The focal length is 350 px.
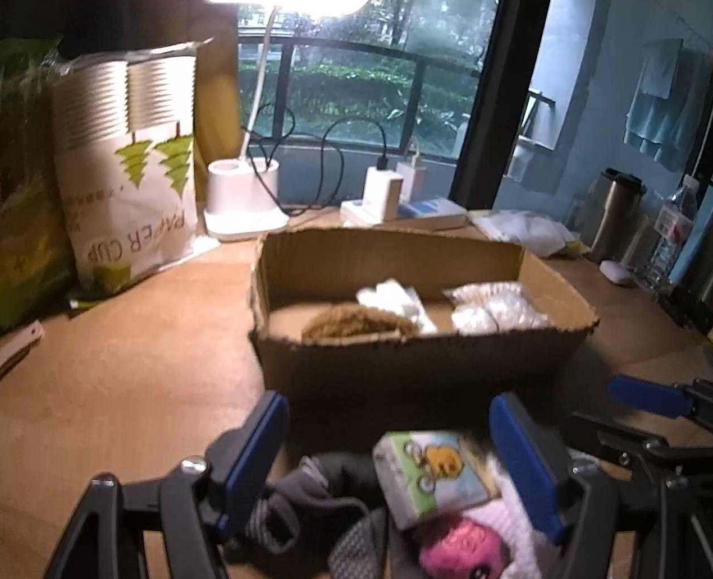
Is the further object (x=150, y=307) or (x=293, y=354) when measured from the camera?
(x=150, y=307)

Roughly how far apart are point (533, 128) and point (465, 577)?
2612 millimetres

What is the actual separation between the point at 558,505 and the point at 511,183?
2.33 m

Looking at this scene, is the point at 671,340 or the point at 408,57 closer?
the point at 671,340

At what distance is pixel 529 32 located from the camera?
42.2 cm

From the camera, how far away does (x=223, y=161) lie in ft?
1.30

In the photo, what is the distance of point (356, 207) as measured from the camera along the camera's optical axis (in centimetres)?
44.9

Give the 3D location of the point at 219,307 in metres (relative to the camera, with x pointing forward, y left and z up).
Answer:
(0.285, 0.120, -0.015)

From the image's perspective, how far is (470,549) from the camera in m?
0.12

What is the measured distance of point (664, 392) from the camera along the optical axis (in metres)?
0.13

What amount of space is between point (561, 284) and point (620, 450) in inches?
8.29

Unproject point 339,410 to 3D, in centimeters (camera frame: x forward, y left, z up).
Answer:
(21.8, 1.2, -8.0)

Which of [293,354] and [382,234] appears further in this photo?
[382,234]

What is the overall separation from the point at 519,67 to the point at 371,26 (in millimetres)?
263

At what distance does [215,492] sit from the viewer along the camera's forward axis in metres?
0.07

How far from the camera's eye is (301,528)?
0.13 m

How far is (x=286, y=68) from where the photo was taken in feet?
1.52

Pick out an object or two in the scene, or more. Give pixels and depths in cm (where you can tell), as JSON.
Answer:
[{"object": "cardboard box", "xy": [421, 361], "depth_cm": 20.2}, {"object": "pink plush toy", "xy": [464, 560], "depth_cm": 11.5}, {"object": "folded knife", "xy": [7, 352]}, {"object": "paper cup bag", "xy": [131, 184], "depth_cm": 23.9}, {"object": "lit desk lamp", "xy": [242, 211], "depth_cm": 40.5}, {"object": "green bag", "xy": [1, 211]}]
